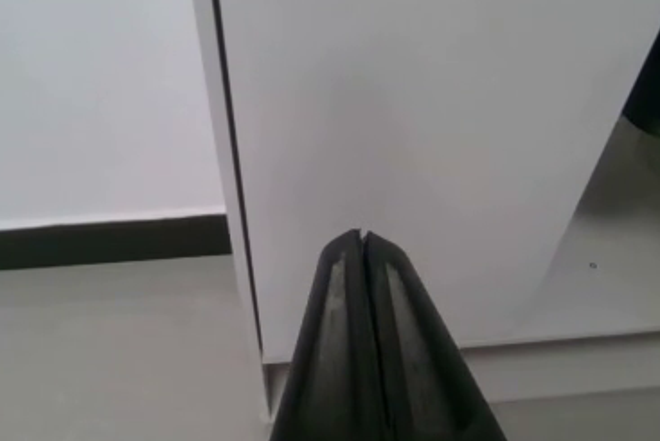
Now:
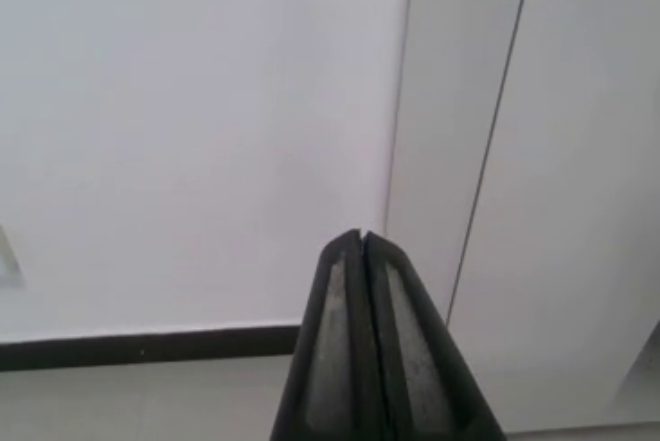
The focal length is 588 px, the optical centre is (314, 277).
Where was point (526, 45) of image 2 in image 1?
out of view
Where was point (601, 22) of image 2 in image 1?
out of view
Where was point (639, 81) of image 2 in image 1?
out of view
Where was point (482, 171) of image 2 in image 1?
out of view
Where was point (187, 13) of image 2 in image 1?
out of view
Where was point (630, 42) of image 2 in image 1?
out of view
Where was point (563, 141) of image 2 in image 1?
out of view
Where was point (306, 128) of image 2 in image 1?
out of view
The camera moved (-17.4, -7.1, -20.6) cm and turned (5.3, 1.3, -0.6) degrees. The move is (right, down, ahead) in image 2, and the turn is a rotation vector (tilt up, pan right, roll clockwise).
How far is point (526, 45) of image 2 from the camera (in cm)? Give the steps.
In image 1: out of view, so can't triangulate
Estimated depth ≈ 34.5 cm
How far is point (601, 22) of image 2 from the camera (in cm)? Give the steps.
In image 1: out of view, so can't triangulate
Estimated depth ≈ 34.2 cm
